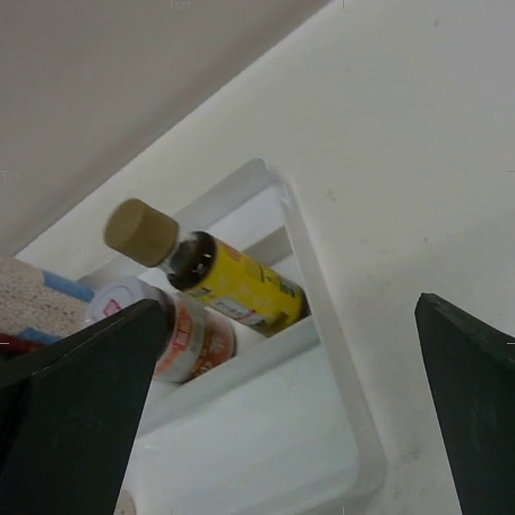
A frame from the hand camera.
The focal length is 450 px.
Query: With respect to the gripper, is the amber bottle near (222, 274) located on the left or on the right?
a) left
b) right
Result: a)
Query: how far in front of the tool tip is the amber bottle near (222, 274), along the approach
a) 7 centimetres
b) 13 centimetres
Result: a)
